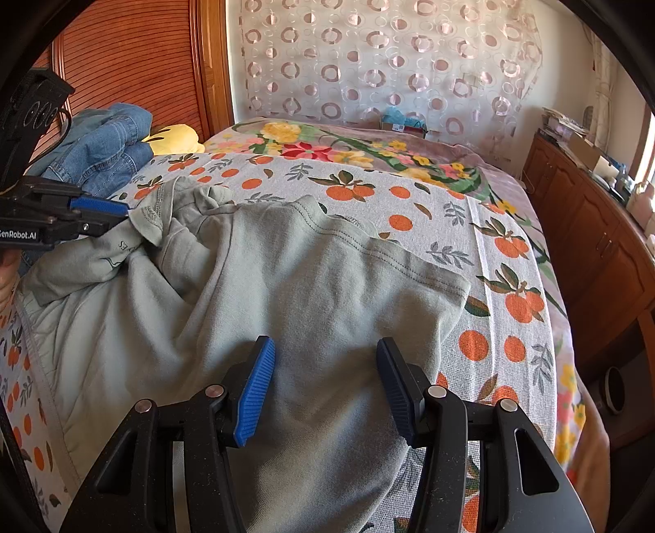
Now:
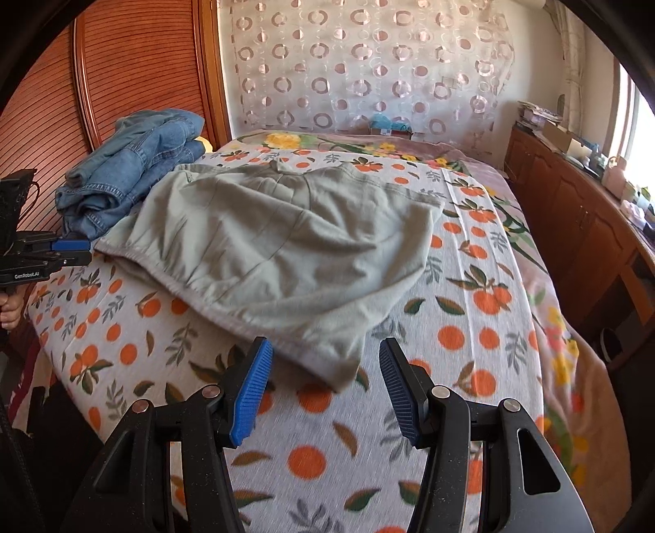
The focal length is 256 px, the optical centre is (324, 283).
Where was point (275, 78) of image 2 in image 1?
[283, 63]
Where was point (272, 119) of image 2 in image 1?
[278, 106]
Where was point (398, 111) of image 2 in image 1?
[414, 106]
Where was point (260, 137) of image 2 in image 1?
[257, 125]
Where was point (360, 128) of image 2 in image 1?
[371, 122]
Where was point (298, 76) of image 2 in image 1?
[307, 61]
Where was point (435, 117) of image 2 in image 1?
[453, 116]
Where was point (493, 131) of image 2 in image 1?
[514, 137]
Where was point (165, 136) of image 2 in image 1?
[95, 145]
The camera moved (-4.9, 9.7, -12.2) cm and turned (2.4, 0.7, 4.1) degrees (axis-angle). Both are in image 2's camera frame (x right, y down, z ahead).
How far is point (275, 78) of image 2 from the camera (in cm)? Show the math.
In image 1: (283, 63)
Lens distortion: too large to triangulate
Depth by eye ≈ 159.4 cm
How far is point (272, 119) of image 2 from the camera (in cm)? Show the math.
In image 1: (278, 106)
Lens distortion: too large to triangulate
Depth by eye ≈ 189.0 cm
